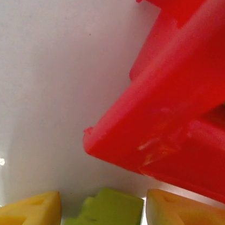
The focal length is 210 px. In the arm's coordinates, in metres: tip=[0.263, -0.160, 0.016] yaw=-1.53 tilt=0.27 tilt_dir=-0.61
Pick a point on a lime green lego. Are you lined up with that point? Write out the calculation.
Lime green lego: at (104, 219)
Spot straight below the gripper: (103, 198)
Offset right in the image: about -0.002 m
Offset up in the image: about 0.004 m
Image right, in the arm's axes = (cos(yaw), sin(yaw)) = (cos(-1.53), sin(-1.53)) = (0.041, -0.999)
Image up, in the arm's axes = (-sin(yaw), cos(yaw)) = (0.999, 0.041)
Move = offset right * image right + offset up * image up = -0.002 * (0.041, -0.999) + 0.004 * (0.999, 0.041) = (0.004, 0.002) m
Goal = tip + move = (0.263, -0.160) + (0.004, 0.002) = (0.267, -0.158) m
Length of the move = sqrt(0.004^2 + 0.002^2) = 0.004 m
Lined up (within 0.02 m)? 0.004 < 0.02, so yes
